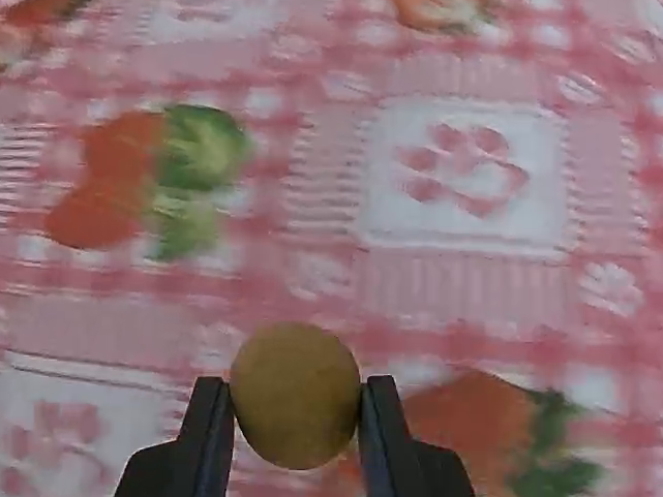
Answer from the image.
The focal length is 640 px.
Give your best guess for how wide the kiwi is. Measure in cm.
Approximately 2.3 cm
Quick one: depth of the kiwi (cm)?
Approximately 10.6 cm
